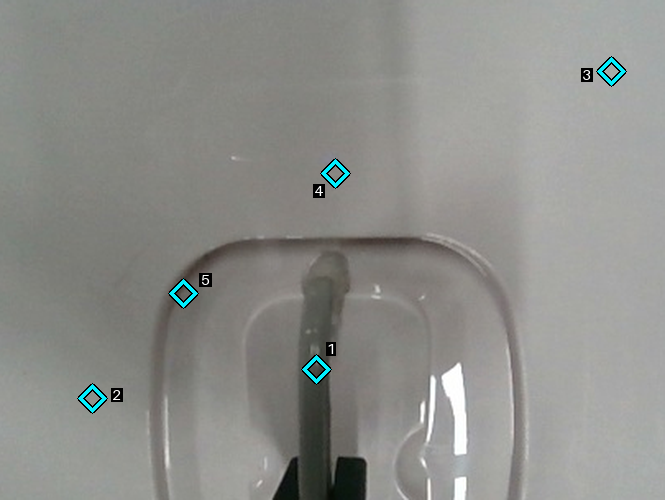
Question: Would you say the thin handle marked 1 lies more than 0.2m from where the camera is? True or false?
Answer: False.

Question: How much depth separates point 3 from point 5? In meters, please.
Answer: About 0.023m further away.

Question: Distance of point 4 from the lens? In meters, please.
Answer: It's roughly 0.156m from the lens.

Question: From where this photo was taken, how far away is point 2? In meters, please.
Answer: I'd say 0.172m.

